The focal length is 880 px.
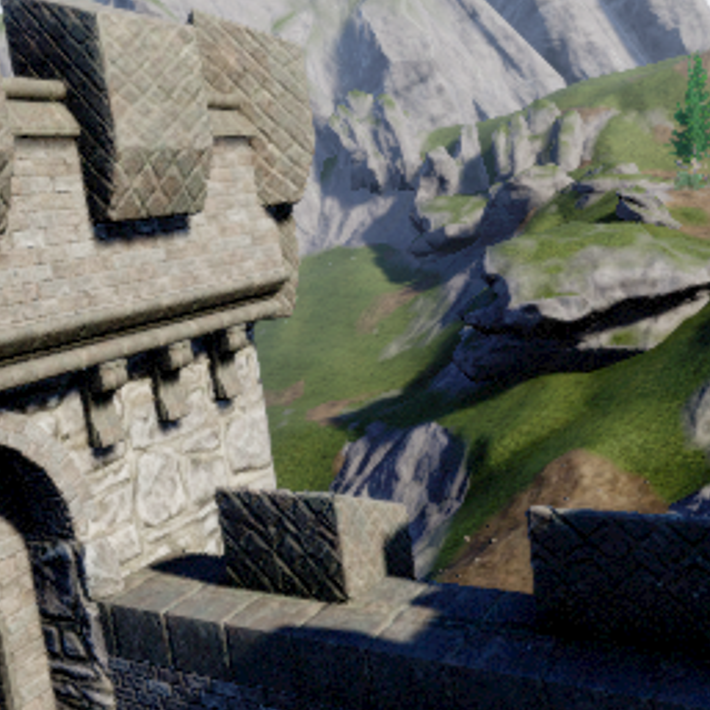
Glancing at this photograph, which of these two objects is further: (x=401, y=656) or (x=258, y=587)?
(x=258, y=587)

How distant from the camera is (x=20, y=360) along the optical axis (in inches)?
292

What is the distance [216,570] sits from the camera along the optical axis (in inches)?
346

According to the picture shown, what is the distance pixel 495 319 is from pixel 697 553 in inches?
1797

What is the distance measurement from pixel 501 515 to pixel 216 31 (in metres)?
33.1

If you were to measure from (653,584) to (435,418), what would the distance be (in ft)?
150

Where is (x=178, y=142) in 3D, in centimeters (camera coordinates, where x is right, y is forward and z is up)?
(-172, 831, 203)

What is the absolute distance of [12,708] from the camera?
8.37 metres

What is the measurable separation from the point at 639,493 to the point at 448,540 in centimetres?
877

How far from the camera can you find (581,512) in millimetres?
6530

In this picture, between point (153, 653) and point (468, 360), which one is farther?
point (468, 360)

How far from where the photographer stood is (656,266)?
47485 millimetres

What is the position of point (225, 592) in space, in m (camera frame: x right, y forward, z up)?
(-1.25, 8.24, -2.23)

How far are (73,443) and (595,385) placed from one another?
40629mm

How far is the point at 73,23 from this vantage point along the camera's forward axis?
300 inches

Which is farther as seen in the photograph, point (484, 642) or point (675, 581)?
point (484, 642)

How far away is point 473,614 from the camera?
7264mm

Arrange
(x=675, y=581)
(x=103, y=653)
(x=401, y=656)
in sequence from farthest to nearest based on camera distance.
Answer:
(x=103, y=653)
(x=401, y=656)
(x=675, y=581)

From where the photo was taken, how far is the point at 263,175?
10271 millimetres

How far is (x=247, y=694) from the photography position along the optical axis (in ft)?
25.0

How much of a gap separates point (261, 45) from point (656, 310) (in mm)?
42020

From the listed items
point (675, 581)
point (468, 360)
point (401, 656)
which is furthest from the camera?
point (468, 360)

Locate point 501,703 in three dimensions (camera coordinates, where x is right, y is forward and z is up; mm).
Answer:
(1011, 6404, -2470)
